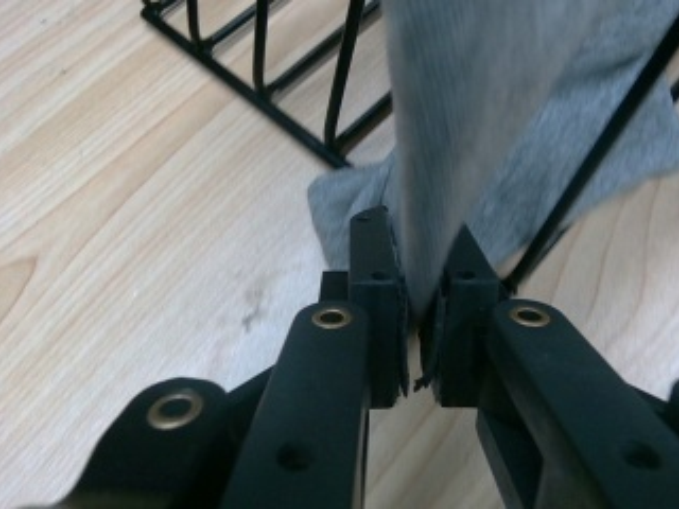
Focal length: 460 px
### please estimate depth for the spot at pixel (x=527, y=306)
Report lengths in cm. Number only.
7.4

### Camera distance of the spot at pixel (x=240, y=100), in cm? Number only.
15.2

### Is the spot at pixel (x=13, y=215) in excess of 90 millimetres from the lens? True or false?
True.

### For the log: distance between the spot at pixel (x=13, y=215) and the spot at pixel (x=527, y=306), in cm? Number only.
15.0

